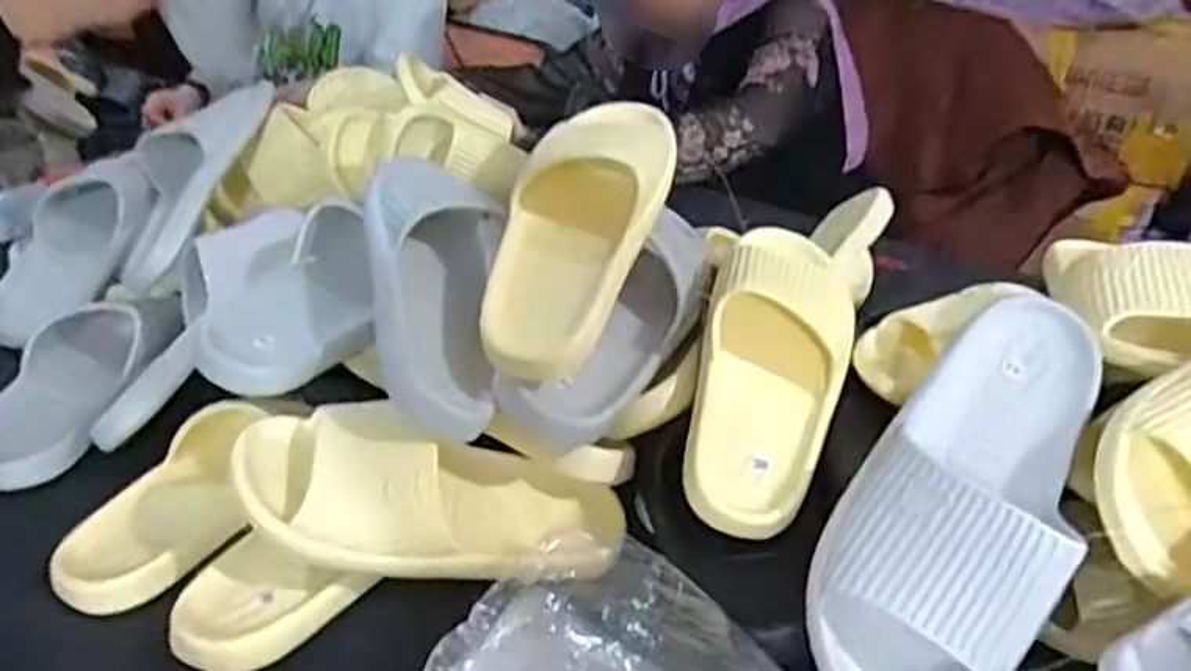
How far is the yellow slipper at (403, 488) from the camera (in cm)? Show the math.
Edge pixels: (233, 488), (613, 490)
Actual span across the line of sight ≈ 24.0 cm
Apparent span = √((613 - 233)² + (490 - 488)²) = 380 px
Focal length ≈ 890 px
Depth = focal length × actual span / apparent span = 890 × 24.0 / 380 = 56.2 cm
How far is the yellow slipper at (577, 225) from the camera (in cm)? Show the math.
Edge pixels: (638, 103), (506, 375)
Actual span across the line of sight ≈ 20.8 cm
Apparent span = √((638 - 506)² + (375 - 103)²) = 302 px
Depth = focal length × actual span / apparent span = 890 × 20.8 / 302 = 61.3 cm
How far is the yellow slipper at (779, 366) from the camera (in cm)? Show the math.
Edge pixels: (799, 234), (736, 536)
Actual span across the line of sight ≈ 20.6 cm
Apparent span = √((799 - 736)² + (536 - 234)²) = 309 px
Depth = focal length × actual span / apparent span = 890 × 20.6 / 309 = 59.3 cm
